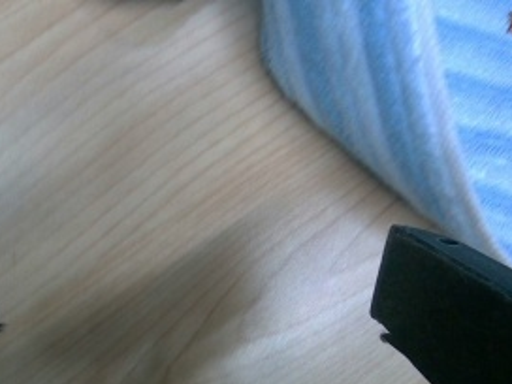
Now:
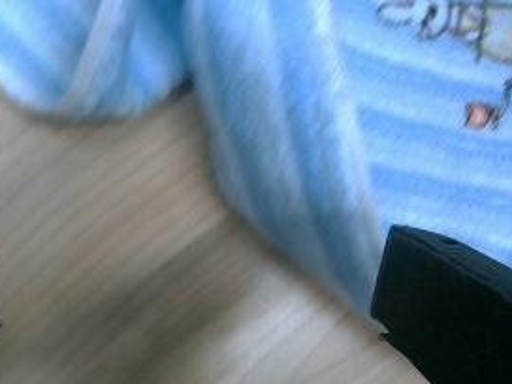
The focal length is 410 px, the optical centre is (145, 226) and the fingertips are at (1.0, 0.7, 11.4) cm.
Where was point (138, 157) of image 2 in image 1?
[191, 38]
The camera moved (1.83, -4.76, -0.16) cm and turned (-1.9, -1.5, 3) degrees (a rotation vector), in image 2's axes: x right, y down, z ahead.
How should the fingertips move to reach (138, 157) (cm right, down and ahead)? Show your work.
Match in image 1: (191, 38)
Lens distortion: small
Without the rotation = (191, 38) rotated by (1.9, 1.5, -3) degrees = (192, 18)
Parallax in y = 18 − 157 = -139 px
Pixels from centre = 18 − 226 = -208 px
Depth = (focal length × move down − pixels from centre × move ahead) / parallax = (410 × (-4.76) − (-208) × (-0.16)) / (-139) = (-1951.6 − 33.28) / (-139) = -1984.88 / (-139) = 14.3 cm
Right of the camera = (x − centre x) × depth / focal length = (138 − 145) × 14.3 / 410 = -0.2 cm
Down from the camera = (y − centre y) × depth / focal length = (157 − 226) × 14.3 / 410 = -2.4 cm
Offset = (right, down, depth) − fingertips = (-0.2, -2.4, 14.3) − (1.0, 0.7, 11.4) = (-1.2, -3.1, 2.9) cm
Between the fingers? no
